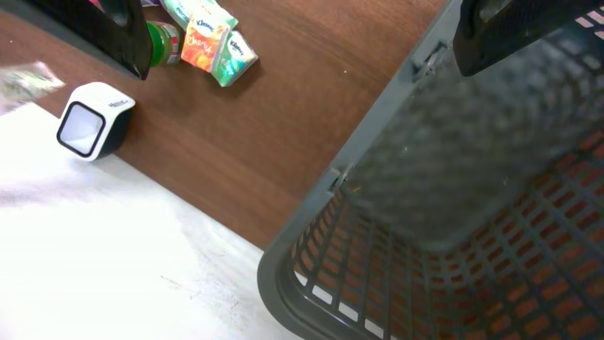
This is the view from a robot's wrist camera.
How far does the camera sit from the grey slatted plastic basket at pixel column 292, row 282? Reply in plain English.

0.313 m from the camera.

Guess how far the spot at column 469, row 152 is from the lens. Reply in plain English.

Estimated at 0.443 m.

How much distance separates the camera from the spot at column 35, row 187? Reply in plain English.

Roughly 0.497 m.

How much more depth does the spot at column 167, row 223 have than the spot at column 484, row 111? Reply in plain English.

0.159 m.

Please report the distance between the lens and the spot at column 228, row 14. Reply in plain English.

That's 0.466 m.

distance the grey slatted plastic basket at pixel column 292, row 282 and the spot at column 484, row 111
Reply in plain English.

About 0.344 m, straight-line.

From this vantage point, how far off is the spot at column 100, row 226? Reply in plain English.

0.503 m, roughly.

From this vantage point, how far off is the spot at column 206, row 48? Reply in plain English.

Roughly 0.455 m from the viewpoint.

